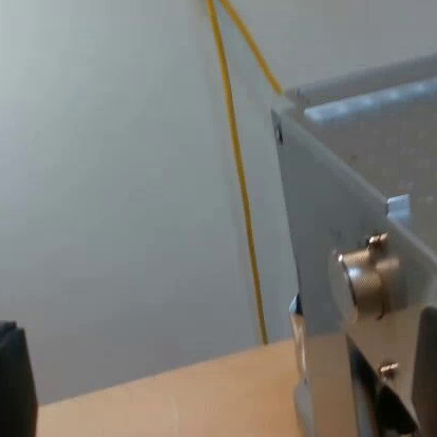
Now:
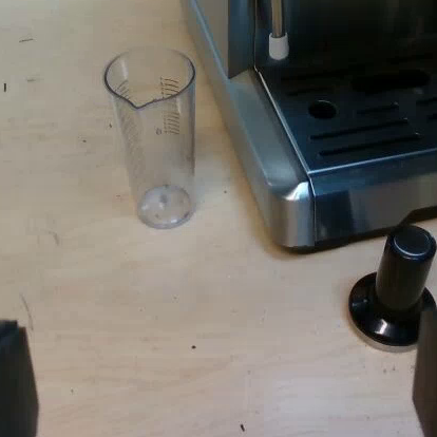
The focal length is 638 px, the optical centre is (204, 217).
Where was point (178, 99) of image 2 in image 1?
out of view
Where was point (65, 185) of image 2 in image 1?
out of view
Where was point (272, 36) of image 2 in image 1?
out of view
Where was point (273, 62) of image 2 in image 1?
out of view
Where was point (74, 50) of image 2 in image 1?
out of view
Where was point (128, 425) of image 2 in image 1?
out of view
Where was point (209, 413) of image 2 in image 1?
out of view
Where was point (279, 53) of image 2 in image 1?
out of view
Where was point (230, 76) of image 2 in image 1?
out of view
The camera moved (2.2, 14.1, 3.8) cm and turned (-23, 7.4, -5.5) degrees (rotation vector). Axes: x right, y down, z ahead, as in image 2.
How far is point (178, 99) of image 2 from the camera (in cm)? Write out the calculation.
Same point in image 1: out of view, so can't triangulate
Depth ~ 35.2 cm
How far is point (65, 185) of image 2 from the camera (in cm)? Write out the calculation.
Same point in image 1: out of view, so can't triangulate
Depth ~ 45.8 cm
